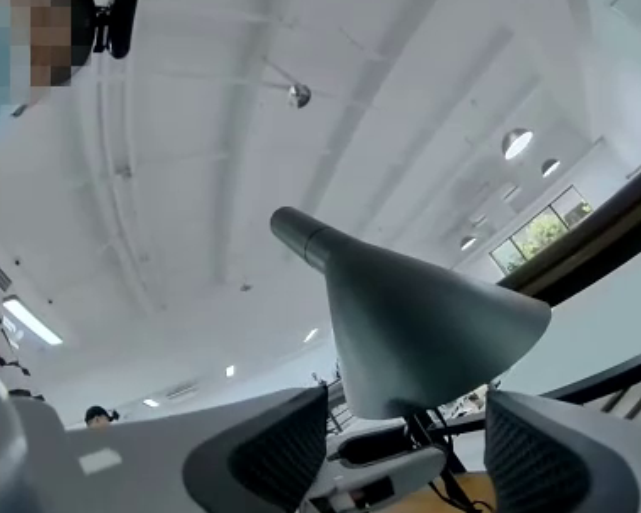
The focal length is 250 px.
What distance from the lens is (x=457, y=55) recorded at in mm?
2927

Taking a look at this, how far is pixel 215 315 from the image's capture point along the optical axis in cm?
601.3

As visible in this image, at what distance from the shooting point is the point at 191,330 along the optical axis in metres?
6.053

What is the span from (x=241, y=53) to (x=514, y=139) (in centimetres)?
359.9

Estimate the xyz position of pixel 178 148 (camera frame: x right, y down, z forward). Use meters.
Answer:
(-1.722, -1.247, 2.937)

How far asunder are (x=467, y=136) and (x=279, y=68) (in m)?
3.853

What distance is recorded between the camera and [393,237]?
6.588 meters

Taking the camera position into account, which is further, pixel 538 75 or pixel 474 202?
pixel 474 202

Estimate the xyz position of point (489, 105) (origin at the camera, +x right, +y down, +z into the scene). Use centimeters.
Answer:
(298.6, -296.6, 375.3)

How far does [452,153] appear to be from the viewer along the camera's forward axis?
4.669m

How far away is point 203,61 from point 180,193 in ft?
5.702

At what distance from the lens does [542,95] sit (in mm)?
3410

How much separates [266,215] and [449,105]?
3714mm

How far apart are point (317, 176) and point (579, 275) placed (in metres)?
4.333

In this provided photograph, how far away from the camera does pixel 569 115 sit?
363.4 cm

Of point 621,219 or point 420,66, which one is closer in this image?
point 621,219

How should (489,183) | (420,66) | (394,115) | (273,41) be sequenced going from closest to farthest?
(273,41)
(420,66)
(394,115)
(489,183)

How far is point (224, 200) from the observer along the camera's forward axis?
3919mm

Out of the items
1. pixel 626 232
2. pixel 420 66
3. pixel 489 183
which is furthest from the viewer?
pixel 489 183

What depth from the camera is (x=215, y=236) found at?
4.430 m

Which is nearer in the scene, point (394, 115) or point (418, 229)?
point (394, 115)

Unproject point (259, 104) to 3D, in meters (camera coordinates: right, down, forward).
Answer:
(-0.787, -1.758, 2.889)

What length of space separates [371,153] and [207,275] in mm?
3818
